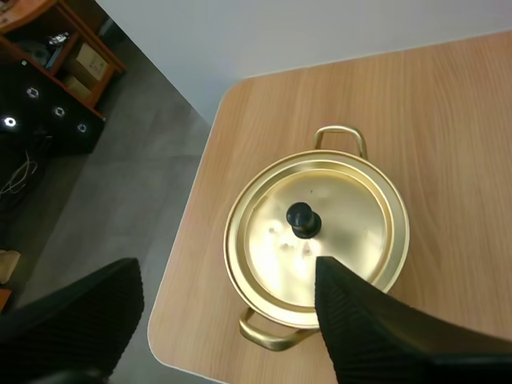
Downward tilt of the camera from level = 53 degrees
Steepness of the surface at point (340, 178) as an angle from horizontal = 4 degrees
